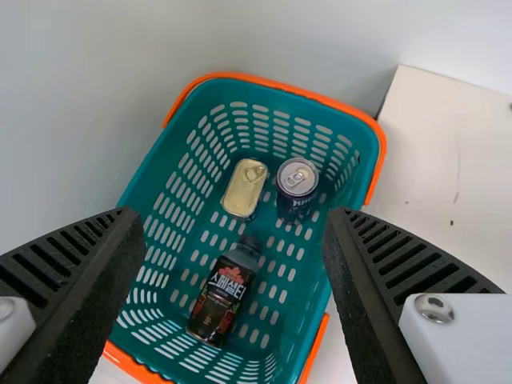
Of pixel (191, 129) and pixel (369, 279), pixel (369, 279) is higher.
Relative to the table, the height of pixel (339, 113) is 43 millimetres.
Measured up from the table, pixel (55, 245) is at 313 millimetres.
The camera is 399 millimetres above the table.
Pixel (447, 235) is 0 millimetres above the table.
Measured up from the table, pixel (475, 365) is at 335 millimetres.
